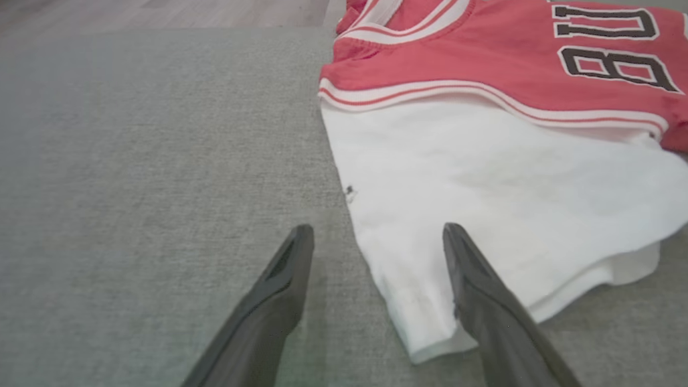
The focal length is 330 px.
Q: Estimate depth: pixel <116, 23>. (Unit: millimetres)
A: 1212 millimetres.
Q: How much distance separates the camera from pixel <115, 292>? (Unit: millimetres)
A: 106 millimetres.
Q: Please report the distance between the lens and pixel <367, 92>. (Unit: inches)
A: 6.6 inches.
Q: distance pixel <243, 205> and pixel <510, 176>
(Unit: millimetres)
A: 102 millimetres.
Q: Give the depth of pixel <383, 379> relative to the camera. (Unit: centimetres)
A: 8.4 centimetres.
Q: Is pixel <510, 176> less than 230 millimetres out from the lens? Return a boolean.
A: True
